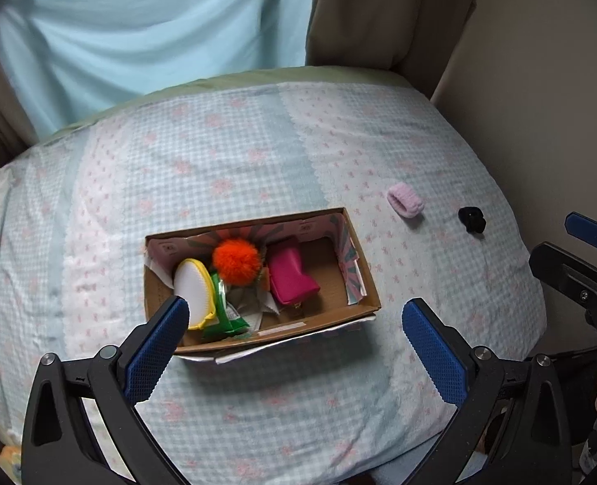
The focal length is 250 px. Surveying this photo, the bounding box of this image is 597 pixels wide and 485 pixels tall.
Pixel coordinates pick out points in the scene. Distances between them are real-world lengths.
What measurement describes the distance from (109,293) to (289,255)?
355 mm

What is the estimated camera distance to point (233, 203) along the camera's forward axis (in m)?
0.484

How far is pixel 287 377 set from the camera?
37.0 centimetres

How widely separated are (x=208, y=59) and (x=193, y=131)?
48.8cm

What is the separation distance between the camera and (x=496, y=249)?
500 millimetres

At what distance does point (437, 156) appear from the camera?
0.598 metres

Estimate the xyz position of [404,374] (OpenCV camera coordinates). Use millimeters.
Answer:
(187, 237, 382)

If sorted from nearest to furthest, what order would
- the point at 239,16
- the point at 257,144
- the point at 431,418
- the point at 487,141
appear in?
the point at 431,418 → the point at 257,144 → the point at 239,16 → the point at 487,141

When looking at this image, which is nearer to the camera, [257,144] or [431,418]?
[431,418]

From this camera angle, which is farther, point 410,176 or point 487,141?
point 487,141

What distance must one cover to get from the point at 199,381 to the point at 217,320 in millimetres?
117

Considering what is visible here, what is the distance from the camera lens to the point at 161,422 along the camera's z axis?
0.305m

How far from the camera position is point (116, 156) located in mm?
498

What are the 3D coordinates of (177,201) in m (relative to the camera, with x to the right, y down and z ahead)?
(-0.246, -0.081, 0.472)

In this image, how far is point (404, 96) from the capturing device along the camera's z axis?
691mm

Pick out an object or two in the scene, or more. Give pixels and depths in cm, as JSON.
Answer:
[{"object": "magenta pouch", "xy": [293, 277], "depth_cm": 38.9}, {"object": "orange pom-pom", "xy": [237, 259], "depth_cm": 35.2}, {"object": "cardboard box", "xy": [363, 263], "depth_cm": 36.1}, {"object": "green packet", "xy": [227, 316], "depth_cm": 35.9}]

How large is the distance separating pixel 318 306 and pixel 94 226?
0.500m

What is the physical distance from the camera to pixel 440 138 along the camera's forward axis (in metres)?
0.631
